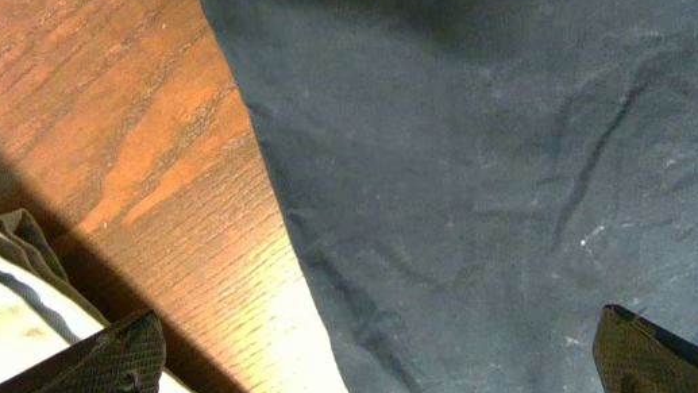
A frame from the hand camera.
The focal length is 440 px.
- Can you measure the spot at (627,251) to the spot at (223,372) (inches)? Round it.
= 8
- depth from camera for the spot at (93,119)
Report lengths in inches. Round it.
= 8
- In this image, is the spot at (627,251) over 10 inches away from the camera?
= No
